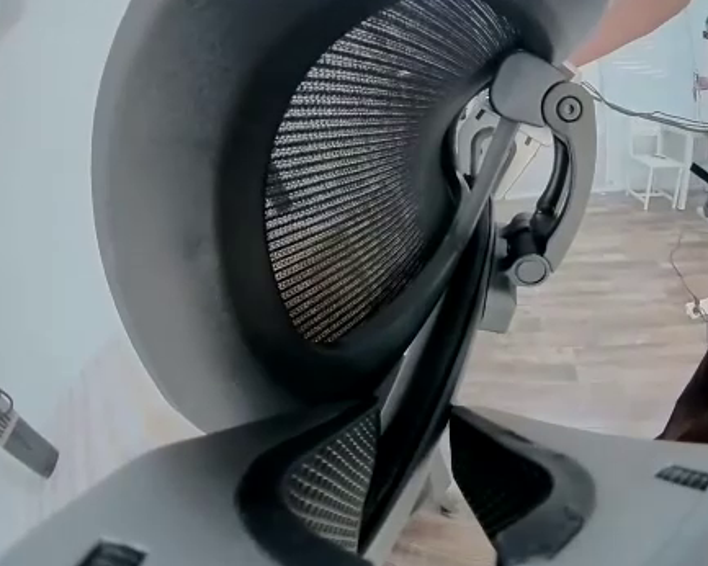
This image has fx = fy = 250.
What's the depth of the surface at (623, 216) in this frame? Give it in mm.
About 1227 mm.
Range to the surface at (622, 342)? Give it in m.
About 0.708 m.
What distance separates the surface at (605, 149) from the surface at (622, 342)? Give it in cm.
About 198.6 cm.
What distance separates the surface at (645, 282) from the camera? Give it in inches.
About 31.6 in.
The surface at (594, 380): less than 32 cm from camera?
No.
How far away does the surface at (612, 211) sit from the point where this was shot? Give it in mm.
About 1332 mm.
